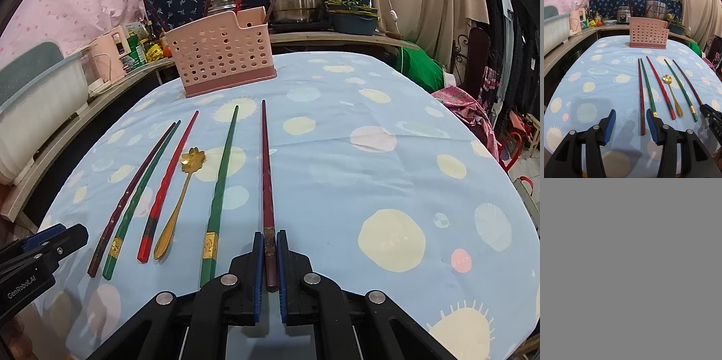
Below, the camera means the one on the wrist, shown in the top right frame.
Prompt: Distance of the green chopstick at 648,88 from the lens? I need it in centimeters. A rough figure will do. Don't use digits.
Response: Nineteen centimetres.

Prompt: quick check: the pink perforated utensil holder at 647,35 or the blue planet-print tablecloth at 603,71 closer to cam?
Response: The blue planet-print tablecloth.

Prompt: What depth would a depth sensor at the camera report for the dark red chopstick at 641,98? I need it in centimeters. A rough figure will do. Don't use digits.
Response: Seventeen centimetres.

